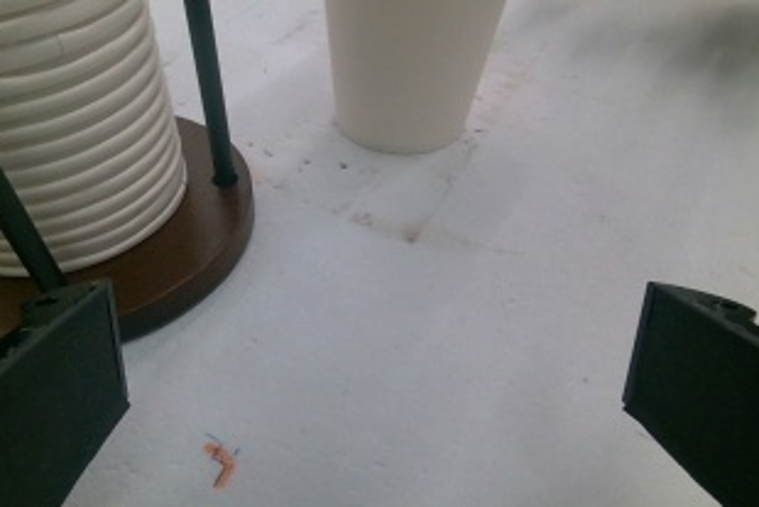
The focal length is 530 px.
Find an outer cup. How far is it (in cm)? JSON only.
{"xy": [410, 45], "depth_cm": 17.1}
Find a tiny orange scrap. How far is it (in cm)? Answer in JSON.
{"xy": [216, 449], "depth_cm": 12.4}
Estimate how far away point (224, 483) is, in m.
0.118
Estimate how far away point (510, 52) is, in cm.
26.6
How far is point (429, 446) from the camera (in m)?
0.125
